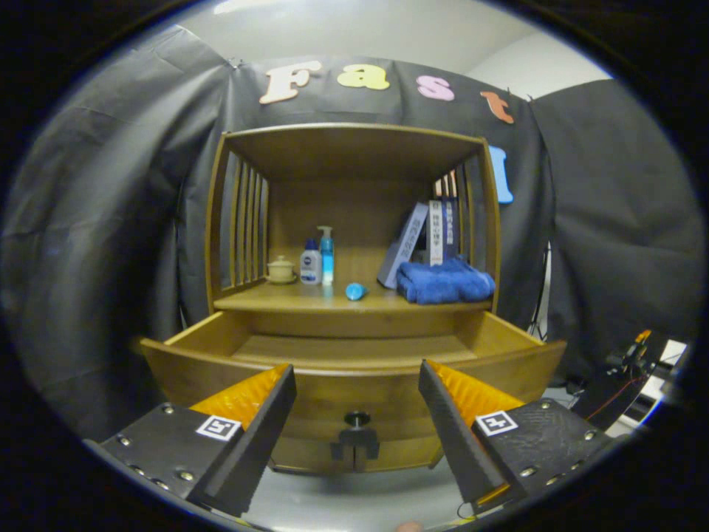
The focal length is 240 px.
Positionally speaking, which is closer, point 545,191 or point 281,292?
point 281,292

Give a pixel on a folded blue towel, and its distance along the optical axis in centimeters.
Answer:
(444, 281), 39.3 centimeters

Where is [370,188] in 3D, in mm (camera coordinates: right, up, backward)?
(47, 273, -704)

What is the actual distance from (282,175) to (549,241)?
1.155 m

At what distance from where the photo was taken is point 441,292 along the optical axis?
1.269 feet

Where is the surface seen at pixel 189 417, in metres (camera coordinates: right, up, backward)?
(-0.067, -0.068, -0.059)

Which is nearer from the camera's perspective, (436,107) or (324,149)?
(324,149)

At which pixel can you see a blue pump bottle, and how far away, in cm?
[326, 255], 64.6 cm

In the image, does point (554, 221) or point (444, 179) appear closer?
point (444, 179)

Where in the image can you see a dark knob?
(357, 420)

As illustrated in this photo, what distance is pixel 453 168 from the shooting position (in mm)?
560

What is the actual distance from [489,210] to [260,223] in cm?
60.9

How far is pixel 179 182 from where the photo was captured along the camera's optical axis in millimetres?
641

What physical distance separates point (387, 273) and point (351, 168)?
1.104ft

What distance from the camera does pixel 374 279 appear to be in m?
0.700

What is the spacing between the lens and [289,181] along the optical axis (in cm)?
69.5

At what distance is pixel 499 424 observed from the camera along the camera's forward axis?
0.057m

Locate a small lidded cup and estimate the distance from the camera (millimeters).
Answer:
(281, 268), 602 millimeters

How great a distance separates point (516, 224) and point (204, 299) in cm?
120.4

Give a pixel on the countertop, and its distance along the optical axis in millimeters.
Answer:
[294, 299], 439 millimeters

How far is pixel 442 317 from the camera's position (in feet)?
1.602

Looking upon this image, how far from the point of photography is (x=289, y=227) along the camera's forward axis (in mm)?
696
